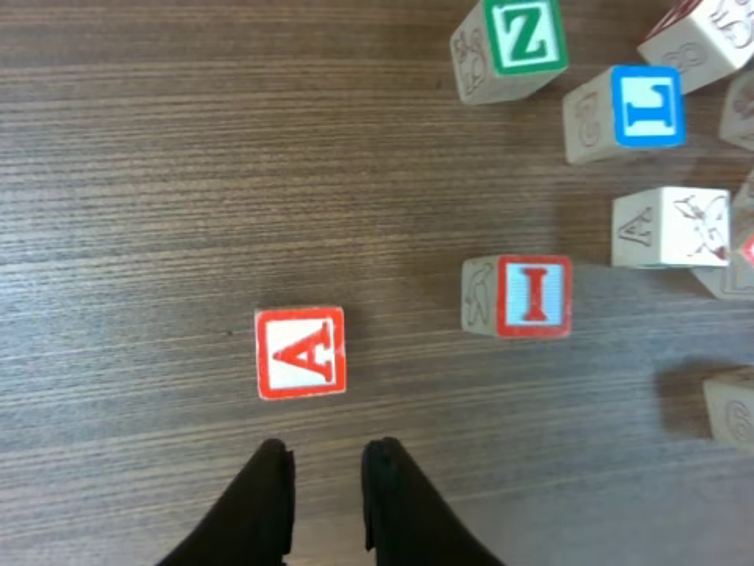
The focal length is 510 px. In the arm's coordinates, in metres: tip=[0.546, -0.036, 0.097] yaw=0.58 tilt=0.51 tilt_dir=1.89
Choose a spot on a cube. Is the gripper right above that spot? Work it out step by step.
Cube: at (300, 352)
Going straight down, the gripper lands at: (301, 393)
Offset right in the picture: about -0.001 m
Offset up in the picture: about 0.014 m
Picture right, in the arm's axes = (cos(yaw), sin(yaw)) = (cos(0.58), sin(0.58)) = (0.836, 0.548)
Picture up, in the arm's axes = (-sin(yaw), cos(yaw)) = (-0.548, 0.836)
Move = offset right * picture right + offset up * picture up = -0.001 * (0.836, 0.548) + 0.014 * (-0.548, 0.836) = (-0.009, 0.011) m
Goal = tip + move = (0.546, -0.036) + (-0.009, 0.011) = (0.537, -0.025) m
Length of the move = sqrt((-0.009)^2 + 0.011^2) = 0.014 m
Lined up (within 0.02 m)? 0.014 < 0.02, so yes
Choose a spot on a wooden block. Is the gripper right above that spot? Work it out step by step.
Wooden block: at (673, 228)
Going straight down, the gripper lands at: (301, 393)
Offset right in the picture: about 0.143 m
Offset up in the picture: about 0.059 m
Picture right, in the arm's axes = (cos(yaw), sin(yaw)) = (cos(0.58), sin(0.58)) = (0.836, 0.548)
Picture up, in the arm's axes = (-sin(yaw), cos(yaw)) = (-0.548, 0.836)
Move = offset right * picture right + offset up * picture up = 0.143 * (0.836, 0.548) + 0.059 * (-0.548, 0.836) = (0.087, 0.128) m
Goal = tip + move = (0.546, -0.036) + (0.087, 0.128) = (0.633, 0.092) m
Length of the move = sqrt(0.087^2 + 0.128^2) = 0.155 m
Lined up (within 0.02 m)? 0.155 >= 0.02, so no
